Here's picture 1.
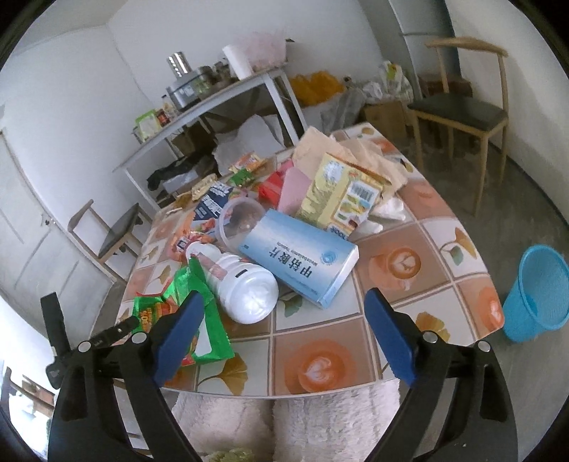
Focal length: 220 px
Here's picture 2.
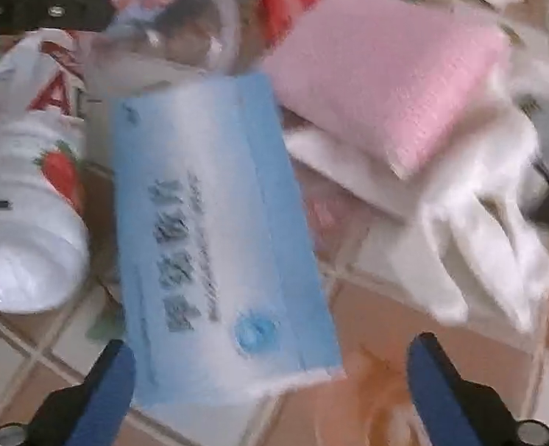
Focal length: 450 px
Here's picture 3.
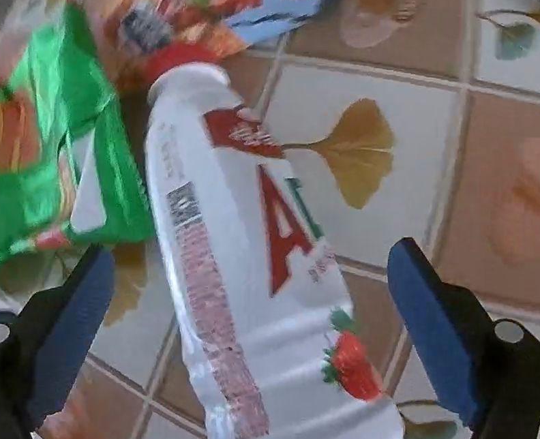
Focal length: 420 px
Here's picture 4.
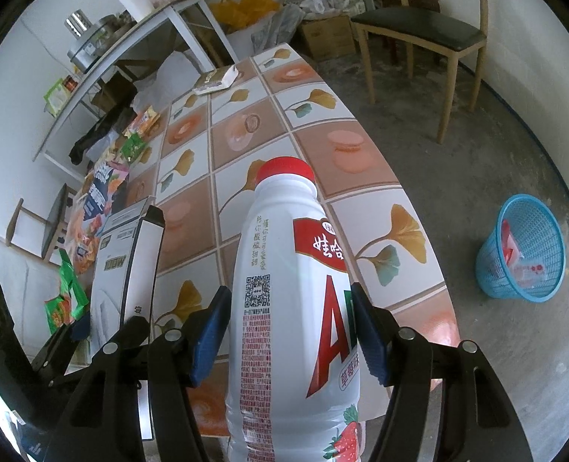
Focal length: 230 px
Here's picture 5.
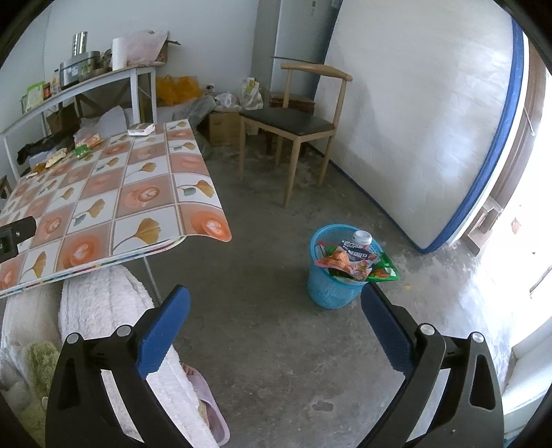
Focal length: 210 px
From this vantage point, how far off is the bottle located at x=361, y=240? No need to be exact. About 64 centimetres
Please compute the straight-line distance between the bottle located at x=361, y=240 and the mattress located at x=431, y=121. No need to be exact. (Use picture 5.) About 78 centimetres
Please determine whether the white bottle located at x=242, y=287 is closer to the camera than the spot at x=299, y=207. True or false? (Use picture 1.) True
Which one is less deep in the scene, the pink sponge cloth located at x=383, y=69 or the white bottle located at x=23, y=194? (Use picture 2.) The white bottle
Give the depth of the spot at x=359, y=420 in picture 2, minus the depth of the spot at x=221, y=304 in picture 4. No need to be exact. 6 centimetres
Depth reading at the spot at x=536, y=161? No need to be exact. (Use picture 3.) About 16 centimetres
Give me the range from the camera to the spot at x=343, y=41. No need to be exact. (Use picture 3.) About 21 centimetres
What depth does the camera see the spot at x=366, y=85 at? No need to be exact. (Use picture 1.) About 115 centimetres
